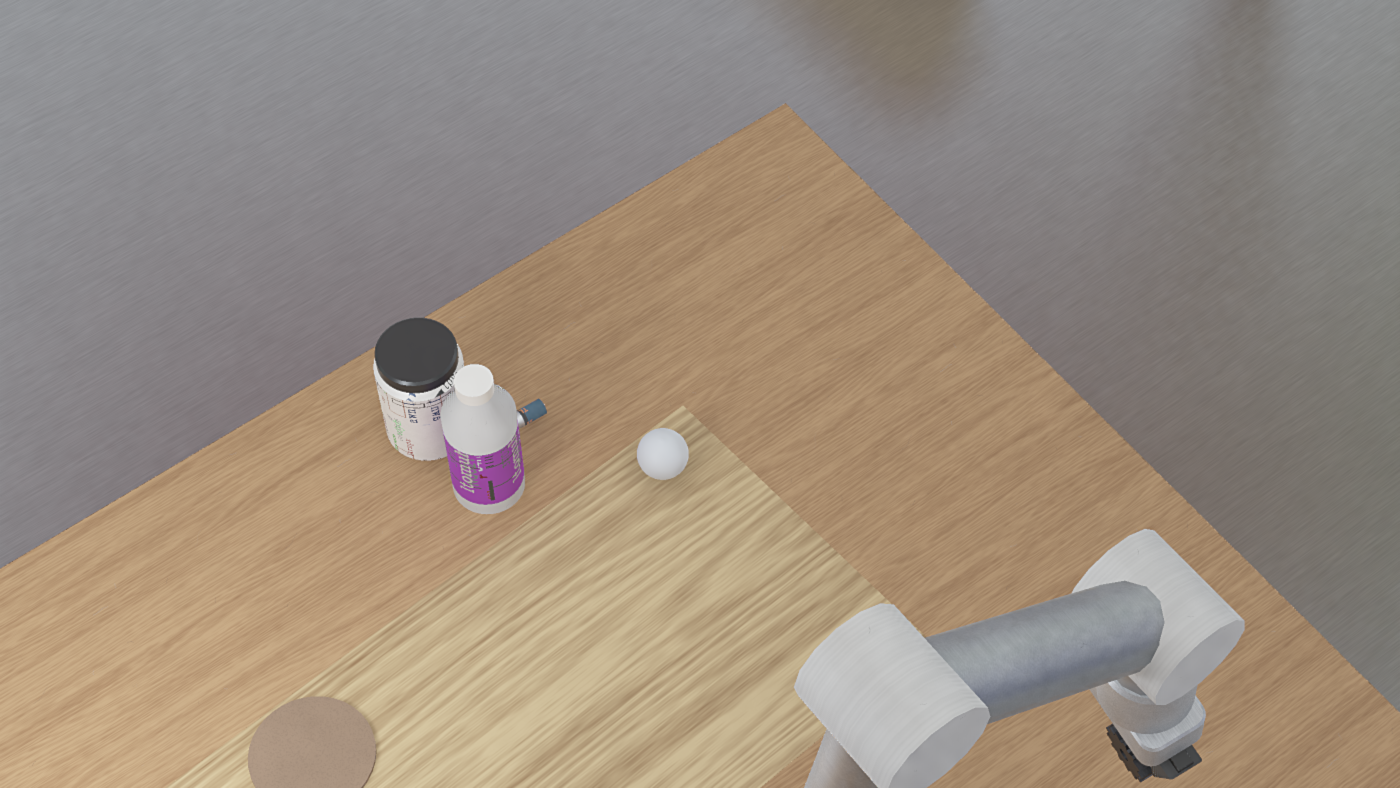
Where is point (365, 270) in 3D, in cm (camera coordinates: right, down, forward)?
(-42.9, -15.9, 315.7)

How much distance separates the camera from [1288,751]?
187.3 cm

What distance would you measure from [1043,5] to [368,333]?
1048 mm

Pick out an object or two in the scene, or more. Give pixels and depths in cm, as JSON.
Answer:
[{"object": "ball", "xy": [662, 454], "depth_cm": 197.8}]

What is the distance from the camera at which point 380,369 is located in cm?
193.6

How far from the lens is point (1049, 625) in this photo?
1380 millimetres

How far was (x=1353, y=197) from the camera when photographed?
3211mm

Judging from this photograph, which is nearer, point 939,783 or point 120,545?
point 939,783

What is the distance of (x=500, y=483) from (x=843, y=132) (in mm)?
1426

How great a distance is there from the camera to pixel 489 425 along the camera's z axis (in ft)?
6.235

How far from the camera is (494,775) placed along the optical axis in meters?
1.866

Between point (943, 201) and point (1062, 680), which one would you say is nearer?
point (1062, 680)

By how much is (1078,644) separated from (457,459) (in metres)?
0.688

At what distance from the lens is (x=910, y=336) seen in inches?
82.17

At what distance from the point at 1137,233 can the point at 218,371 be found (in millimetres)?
1186

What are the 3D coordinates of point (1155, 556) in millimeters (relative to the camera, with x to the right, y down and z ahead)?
(270, 96, 1459)

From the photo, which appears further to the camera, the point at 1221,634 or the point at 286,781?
the point at 286,781

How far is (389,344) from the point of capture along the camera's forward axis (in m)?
1.947
